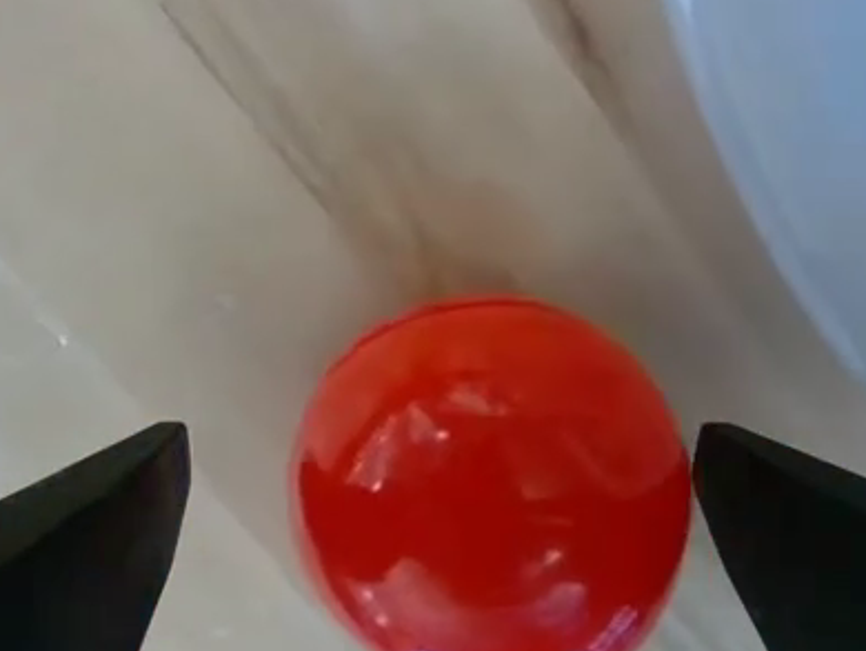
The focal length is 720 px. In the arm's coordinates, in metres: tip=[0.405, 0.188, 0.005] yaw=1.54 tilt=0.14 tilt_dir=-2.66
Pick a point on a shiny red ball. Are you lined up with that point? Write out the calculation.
Shiny red ball: at (491, 496)
Where the gripper would land: (461, 461)
Error right in the image ~ 0.003 m
Error up in the image ~ 0.003 m
Image right, in the arm's axes = (cos(yaw), sin(yaw)) = (cos(1.54), sin(1.54)) = (0.031, 1.000)
Image up, in the arm's axes = (-sin(yaw), cos(yaw)) = (-1.000, 0.031)
Move = error right * image right + error up * image up = 0.003 * (0.031, 1.000) + 0.003 * (-1.000, 0.031) = (-0.003, 0.003) m
New position = tip + move = (0.405, 0.188) + (-0.003, 0.003) = (0.402, 0.191) m
Distance to move = sqrt((-0.003)**2 + 0.003**2) = 0.004 m
Lined up (within 0.02 m)? 0.004 < 0.02, so yes
